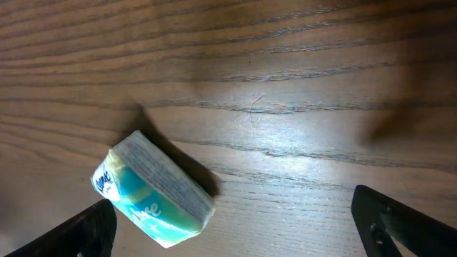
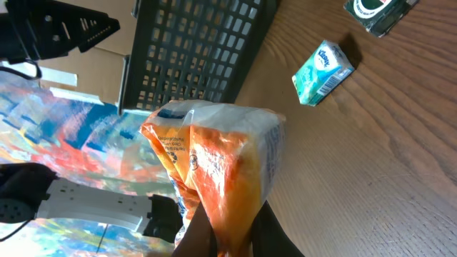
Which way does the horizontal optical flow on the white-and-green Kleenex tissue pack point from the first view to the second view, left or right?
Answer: right
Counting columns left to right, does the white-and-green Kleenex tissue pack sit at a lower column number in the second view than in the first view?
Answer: no
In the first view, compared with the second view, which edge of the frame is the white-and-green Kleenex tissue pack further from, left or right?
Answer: right
